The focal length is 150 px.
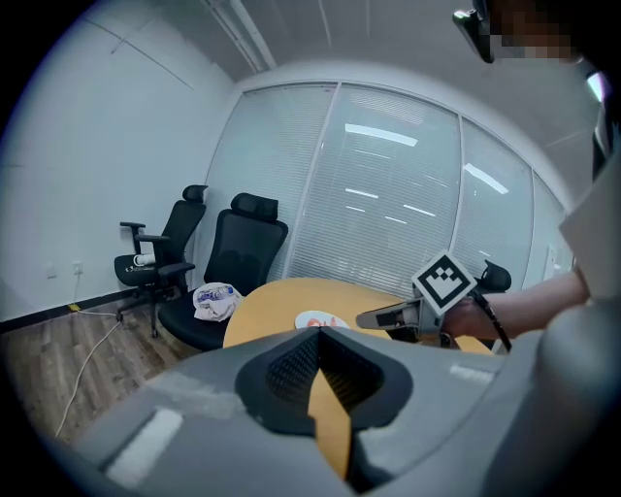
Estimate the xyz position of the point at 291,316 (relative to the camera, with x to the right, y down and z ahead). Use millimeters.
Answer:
(-61, 188, 387)

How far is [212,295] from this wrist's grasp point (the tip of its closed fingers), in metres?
0.841

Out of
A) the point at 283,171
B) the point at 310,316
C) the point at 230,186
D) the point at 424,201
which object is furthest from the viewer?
the point at 230,186

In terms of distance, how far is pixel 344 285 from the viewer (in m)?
0.838

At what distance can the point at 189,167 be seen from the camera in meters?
1.070

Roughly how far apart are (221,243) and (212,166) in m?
0.896

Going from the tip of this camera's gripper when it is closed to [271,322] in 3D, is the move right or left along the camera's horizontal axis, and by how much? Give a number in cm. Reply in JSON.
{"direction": "left", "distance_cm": 11.3}

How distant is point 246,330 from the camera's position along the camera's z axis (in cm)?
28.2

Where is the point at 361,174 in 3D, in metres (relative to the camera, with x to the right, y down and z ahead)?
(0.326, -0.515, 0.902)

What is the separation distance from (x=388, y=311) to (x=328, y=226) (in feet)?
2.689

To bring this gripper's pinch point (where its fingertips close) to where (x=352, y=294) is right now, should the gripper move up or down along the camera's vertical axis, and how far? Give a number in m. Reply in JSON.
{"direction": "down", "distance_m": 0.173}

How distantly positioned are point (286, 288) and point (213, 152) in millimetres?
1564

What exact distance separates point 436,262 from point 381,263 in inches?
32.18

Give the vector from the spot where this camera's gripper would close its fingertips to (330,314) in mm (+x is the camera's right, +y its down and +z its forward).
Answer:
(48, 160, 350)

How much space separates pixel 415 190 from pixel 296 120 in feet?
3.499

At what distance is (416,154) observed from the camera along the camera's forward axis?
796mm

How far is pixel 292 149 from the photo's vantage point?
989mm

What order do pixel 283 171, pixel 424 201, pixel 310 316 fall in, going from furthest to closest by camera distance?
pixel 283 171, pixel 424 201, pixel 310 316

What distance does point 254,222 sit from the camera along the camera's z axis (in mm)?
961

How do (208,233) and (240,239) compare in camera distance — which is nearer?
(240,239)

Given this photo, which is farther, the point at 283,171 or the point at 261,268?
the point at 283,171

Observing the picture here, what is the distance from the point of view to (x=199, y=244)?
125.1 centimetres

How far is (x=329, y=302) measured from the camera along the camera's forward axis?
0.551m

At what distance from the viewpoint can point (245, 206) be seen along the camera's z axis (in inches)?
37.41

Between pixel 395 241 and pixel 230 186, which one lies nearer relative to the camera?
pixel 395 241

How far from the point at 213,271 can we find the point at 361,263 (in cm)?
99.8

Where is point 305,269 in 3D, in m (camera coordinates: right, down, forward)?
(-0.059, 0.140, 1.041)
